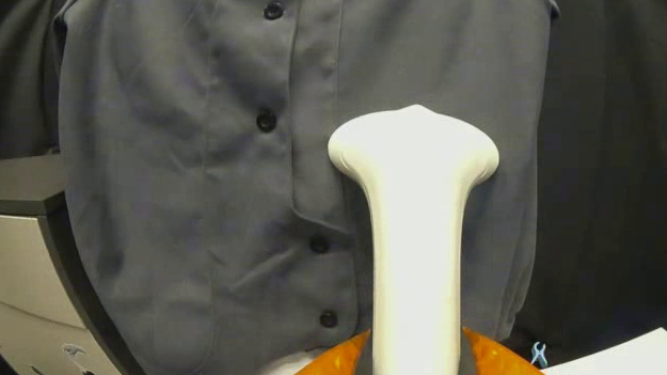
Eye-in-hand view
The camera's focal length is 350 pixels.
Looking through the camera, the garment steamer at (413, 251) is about 0.13 m away.
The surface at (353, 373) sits 0.10 m from the camera.
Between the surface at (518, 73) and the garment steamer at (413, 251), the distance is 0.18 m.
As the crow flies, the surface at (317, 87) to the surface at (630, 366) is 0.82 m.
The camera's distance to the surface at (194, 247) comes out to 0.25 m.
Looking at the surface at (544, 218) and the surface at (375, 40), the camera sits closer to the surface at (375, 40).
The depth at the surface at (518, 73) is 0.21 m.
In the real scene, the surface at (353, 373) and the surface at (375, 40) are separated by 0.24 m, point to point.
